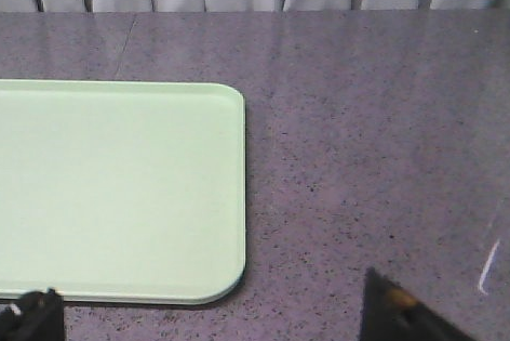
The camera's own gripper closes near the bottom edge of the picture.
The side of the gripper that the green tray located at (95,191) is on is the left.
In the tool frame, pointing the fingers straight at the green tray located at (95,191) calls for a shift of 3.4 inches to the left and 3.3 inches down.
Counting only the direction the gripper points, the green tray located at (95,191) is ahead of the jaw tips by 11.4 inches.
